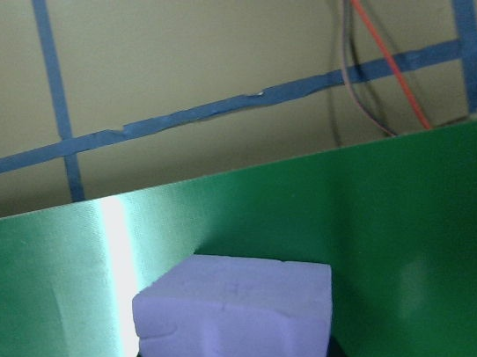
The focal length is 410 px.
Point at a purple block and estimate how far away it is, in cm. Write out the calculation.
Location: (232, 330)
Endpoints: (140, 338), (327, 338)
Apparent span = 327 - 140 = 187 px
True span ≈ 5.8 cm
Distance = focal length * true span / apparent span = 410 * 5.8 / 187 = 12.7 cm
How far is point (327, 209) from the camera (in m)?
0.162
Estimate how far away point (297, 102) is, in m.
0.226
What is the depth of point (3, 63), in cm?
27.0
